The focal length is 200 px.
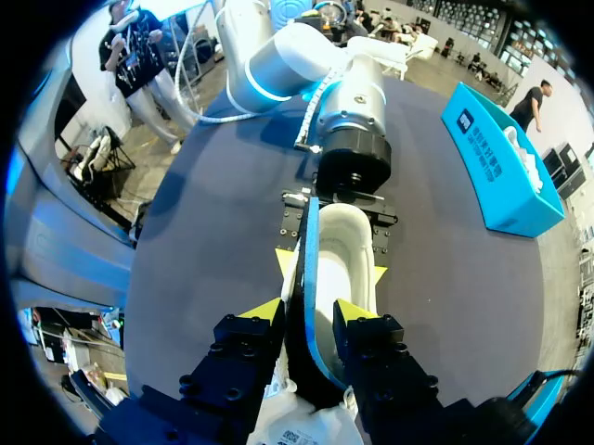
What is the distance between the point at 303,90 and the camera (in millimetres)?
236

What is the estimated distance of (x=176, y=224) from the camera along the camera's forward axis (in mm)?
256

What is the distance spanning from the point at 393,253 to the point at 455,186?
8.61 inches

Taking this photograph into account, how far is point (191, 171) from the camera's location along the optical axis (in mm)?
298

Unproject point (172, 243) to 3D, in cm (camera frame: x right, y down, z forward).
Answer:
(-21.0, 2.4, 24.4)

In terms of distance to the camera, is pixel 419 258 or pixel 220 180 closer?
pixel 419 258

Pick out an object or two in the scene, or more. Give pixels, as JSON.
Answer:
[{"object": "insole", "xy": [307, 271]}]

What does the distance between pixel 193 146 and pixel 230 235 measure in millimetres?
234

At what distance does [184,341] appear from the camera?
189 millimetres

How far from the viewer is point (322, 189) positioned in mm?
213

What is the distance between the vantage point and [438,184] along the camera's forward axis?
30.4 cm

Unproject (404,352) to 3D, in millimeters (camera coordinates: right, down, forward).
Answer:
(40, 54, 64)

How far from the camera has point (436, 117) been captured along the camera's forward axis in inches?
16.15

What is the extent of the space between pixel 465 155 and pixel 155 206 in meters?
0.662

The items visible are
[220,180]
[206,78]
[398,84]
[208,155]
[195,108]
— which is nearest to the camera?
[220,180]

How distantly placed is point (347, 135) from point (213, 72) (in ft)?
11.545

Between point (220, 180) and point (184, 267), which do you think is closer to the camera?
point (184, 267)

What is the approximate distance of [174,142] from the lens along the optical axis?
1289 mm
